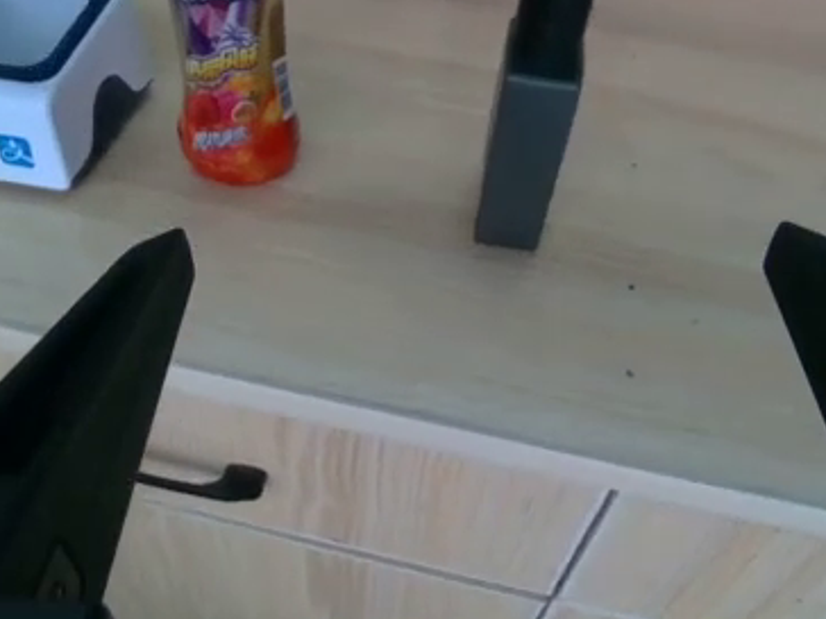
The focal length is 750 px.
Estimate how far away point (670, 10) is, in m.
0.540
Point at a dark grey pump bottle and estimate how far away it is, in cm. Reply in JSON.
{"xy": [529, 107], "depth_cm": 32.2}
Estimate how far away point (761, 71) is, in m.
0.497
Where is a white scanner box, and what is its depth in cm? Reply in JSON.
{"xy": [7, 73], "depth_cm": 35.8}
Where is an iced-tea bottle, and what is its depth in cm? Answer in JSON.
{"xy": [225, 21], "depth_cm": 33.1}
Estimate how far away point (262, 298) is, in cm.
35.5
